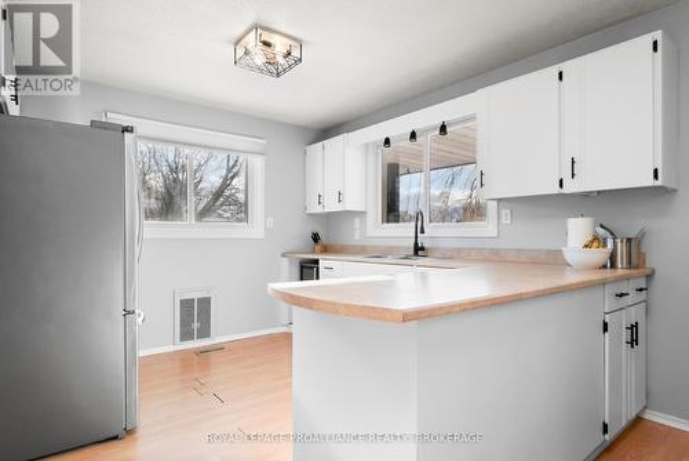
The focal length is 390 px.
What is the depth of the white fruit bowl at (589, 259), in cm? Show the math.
Opposite edges: (562, 253), (610, 254)
Physical size ≈ 27.1 cm
Apparent size = √((610 - 562)² + (254 - 253)²) = 48 px
Distance = focal length × physical size / apparent size = 390 × 27.1 / 48 = 220.2 cm
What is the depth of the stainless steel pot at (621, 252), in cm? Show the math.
Opposite edges: (606, 244), (640, 244)
Physical size ≈ 19.7 cm
Apparent size = 640 - 606 = 34 px
Distance = focal length × physical size / apparent size = 390 × 19.7 / 34 = 226.0 cm
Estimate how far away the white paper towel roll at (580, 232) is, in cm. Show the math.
Opposite edges: (580, 216), (580, 248)
Physical size ≈ 18.8 cm
Apparent size = 248 - 216 = 32 px
Distance = focal length × physical size / apparent size = 390 × 18.8 / 32 = 229.1 cm
